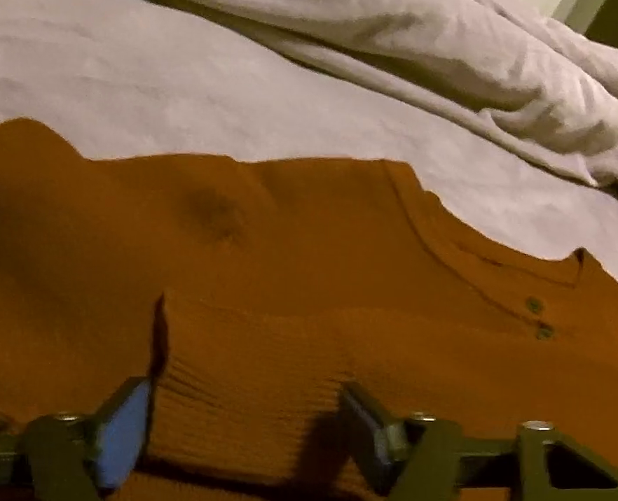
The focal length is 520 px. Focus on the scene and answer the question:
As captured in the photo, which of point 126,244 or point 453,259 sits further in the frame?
point 453,259

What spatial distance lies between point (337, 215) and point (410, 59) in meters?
0.277

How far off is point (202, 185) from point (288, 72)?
0.208m

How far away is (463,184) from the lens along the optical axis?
1.298 ft

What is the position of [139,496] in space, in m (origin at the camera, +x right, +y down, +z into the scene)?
(-0.048, 0.072, 0.135)

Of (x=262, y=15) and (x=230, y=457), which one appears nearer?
(x=230, y=457)

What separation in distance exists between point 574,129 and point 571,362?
1.238ft

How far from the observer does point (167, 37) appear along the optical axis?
1.225 ft

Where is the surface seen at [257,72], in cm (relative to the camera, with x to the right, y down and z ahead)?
(-3.8, -13.9, 39.3)

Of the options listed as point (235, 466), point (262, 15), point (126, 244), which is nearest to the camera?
point (235, 466)

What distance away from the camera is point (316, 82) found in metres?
0.428

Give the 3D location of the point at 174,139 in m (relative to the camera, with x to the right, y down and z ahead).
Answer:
(-0.074, -0.063, 0.282)

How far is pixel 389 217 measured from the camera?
29.3 centimetres

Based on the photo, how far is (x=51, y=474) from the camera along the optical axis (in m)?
0.071

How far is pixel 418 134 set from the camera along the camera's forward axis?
1.407 feet

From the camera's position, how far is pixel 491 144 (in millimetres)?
496

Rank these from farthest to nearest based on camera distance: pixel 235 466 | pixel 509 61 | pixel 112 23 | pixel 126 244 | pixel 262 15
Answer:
pixel 509 61
pixel 262 15
pixel 112 23
pixel 126 244
pixel 235 466

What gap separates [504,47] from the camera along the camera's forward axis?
19.57 inches

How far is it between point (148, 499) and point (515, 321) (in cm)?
21.7

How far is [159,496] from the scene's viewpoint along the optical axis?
0.454ft

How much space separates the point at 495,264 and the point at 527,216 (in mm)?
120

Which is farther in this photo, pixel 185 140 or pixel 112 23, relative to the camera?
pixel 112 23

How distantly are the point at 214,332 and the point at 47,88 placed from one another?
195 millimetres
